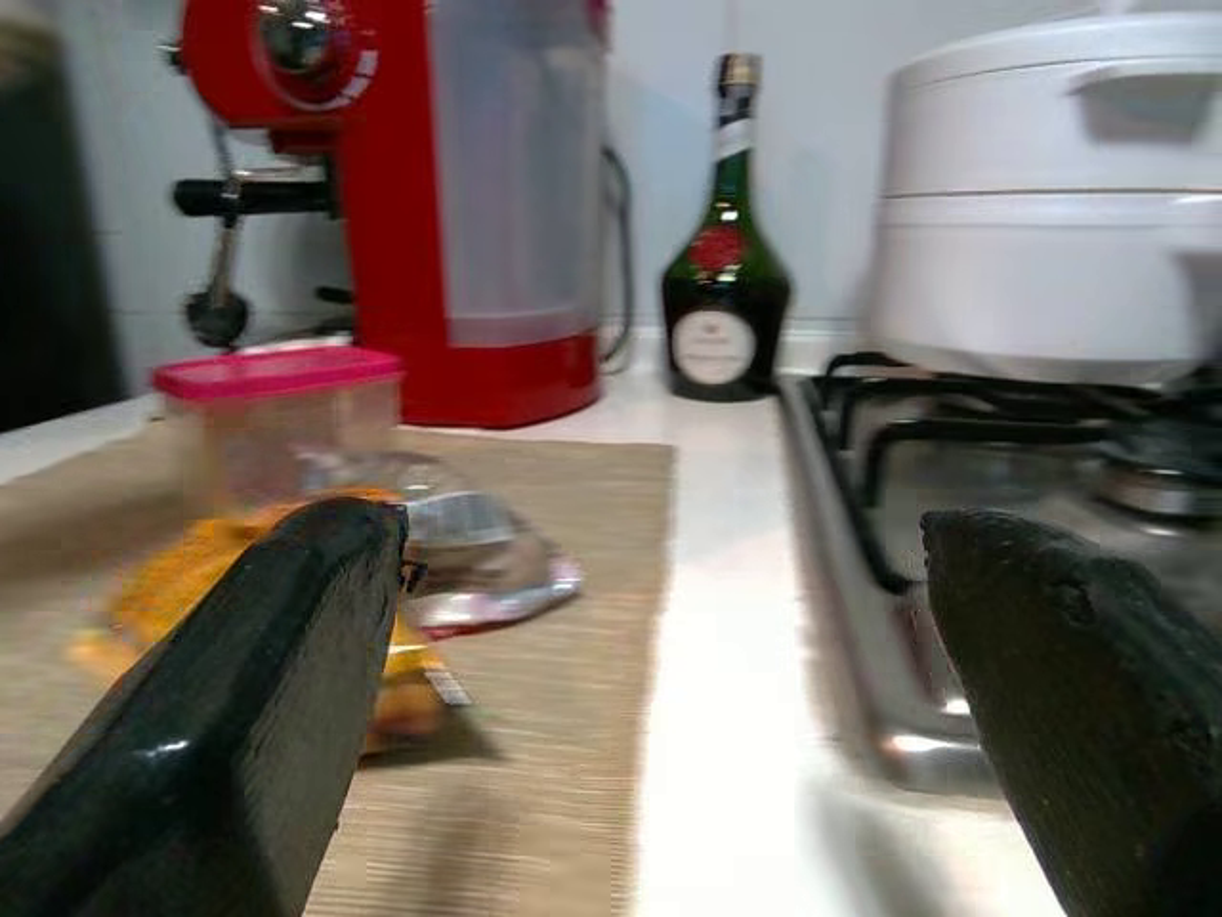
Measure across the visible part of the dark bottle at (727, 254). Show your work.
Real size ≈ 22.9 cm
Endpoints: (727, 56), (727, 400)
Apparent size = 400 − 56 = 344 px
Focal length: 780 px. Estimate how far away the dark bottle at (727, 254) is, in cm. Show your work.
Depth = focal length × real size / apparent size = 780 × 22.9 / 344 = 51.9 cm
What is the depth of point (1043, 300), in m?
0.383
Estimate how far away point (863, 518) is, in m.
0.292
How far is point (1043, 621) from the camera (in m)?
0.076
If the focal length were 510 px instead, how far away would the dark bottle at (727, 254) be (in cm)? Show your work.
Depth = focal length × real size / apparent size = 510 × 22.9 / 344 = 34.0 cm
